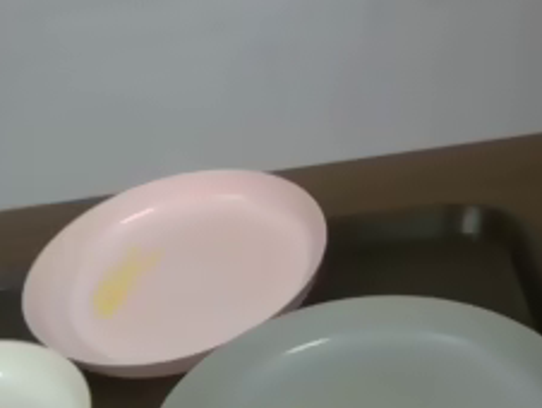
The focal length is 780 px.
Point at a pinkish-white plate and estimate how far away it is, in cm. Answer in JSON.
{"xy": [185, 260], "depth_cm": 50.4}
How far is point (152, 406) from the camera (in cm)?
39.8
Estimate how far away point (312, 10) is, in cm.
57.3
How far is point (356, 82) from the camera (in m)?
0.595
